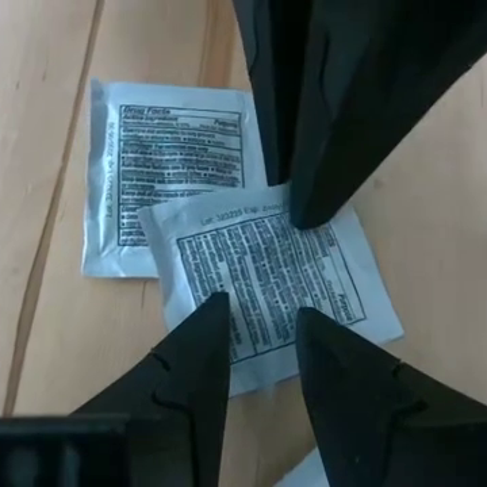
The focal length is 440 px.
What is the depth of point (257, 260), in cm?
11.0
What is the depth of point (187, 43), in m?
0.14
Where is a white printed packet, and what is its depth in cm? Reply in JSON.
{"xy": [177, 149], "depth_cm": 12.3}
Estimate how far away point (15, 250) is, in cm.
11.4
